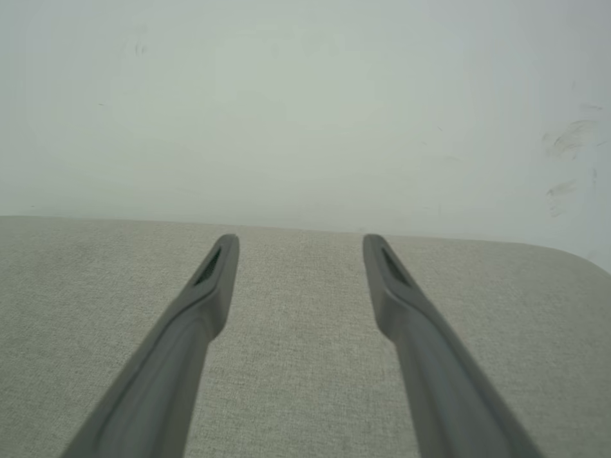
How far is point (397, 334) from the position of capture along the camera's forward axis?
80 mm

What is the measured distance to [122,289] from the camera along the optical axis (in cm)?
33.8

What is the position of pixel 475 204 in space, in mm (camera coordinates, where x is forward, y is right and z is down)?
(600, 322, -46)

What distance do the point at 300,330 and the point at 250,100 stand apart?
0.42 m

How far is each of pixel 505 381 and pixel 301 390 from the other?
16.7cm

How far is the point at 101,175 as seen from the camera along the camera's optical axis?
0.65 m

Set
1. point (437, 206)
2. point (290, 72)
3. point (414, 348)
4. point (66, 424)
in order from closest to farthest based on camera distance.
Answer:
1. point (414, 348)
2. point (66, 424)
3. point (290, 72)
4. point (437, 206)

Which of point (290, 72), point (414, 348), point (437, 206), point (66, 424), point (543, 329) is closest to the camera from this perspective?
point (414, 348)

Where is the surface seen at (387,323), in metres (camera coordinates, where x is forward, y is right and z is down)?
(0.084, 0.022, 0.025)

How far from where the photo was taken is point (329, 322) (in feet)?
0.99

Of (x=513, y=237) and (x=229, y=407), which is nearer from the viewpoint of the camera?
(x=229, y=407)

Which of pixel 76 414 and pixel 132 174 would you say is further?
pixel 132 174

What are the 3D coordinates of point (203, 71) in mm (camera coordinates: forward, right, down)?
(533, -178, -276)

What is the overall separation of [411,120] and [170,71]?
0.43 m

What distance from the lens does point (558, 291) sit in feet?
1.18

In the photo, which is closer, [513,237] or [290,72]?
[290,72]

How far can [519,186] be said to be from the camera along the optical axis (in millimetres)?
574

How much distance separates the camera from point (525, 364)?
0.27 meters

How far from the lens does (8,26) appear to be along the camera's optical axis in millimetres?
525

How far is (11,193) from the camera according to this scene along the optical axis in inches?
27.92

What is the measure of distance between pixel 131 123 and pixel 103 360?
1.595ft

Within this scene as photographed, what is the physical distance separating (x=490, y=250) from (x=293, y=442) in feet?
1.20

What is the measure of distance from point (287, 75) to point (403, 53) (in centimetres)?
18.9
